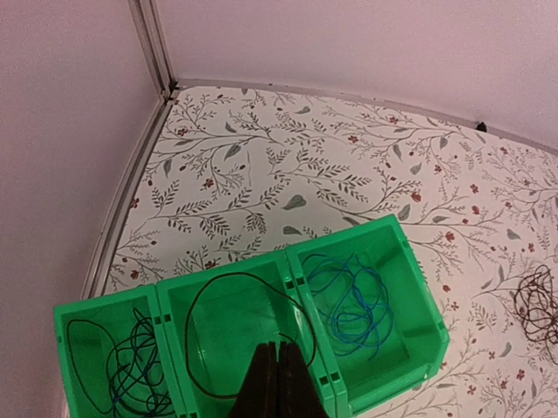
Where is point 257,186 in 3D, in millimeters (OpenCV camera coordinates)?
(-24, -24, 390)

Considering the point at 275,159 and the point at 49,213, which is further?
the point at 275,159

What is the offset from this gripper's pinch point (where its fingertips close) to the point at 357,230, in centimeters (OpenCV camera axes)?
(7.8, -2.7, 18.7)

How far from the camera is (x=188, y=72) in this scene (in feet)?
1.640

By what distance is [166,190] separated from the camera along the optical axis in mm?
385

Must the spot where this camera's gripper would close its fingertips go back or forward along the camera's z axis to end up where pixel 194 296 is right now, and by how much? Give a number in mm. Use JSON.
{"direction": "forward", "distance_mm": 187}

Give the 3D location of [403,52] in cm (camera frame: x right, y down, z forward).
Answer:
(20.3, -24.4, 40.4)

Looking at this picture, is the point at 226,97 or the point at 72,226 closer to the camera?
the point at 72,226

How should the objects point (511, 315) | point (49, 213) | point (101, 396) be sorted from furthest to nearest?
point (511, 315)
point (49, 213)
point (101, 396)

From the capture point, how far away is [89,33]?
0.284 meters

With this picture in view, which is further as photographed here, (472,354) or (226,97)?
(226,97)

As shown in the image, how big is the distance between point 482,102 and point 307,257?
46.5 centimetres

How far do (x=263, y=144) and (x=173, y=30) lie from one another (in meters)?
0.255

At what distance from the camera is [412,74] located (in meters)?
0.436

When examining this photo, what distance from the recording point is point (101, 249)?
0.368 meters

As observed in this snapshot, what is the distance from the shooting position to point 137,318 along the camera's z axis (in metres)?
0.283

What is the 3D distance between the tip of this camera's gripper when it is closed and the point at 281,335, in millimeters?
227

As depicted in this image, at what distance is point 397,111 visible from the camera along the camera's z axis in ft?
1.529

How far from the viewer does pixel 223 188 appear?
38.8cm

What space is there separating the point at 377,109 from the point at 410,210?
191 millimetres

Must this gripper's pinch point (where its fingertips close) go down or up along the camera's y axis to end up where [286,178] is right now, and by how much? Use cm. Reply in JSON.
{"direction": "up", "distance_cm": 8.8}

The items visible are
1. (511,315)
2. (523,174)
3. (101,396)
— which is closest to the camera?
(101,396)

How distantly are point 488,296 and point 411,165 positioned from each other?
0.224m

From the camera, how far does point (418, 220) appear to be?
37.2 cm

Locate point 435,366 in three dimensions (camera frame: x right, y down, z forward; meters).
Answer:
(0.162, 0.165, 0.243)

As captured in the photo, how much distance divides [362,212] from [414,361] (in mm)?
197

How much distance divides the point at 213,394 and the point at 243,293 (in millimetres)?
119
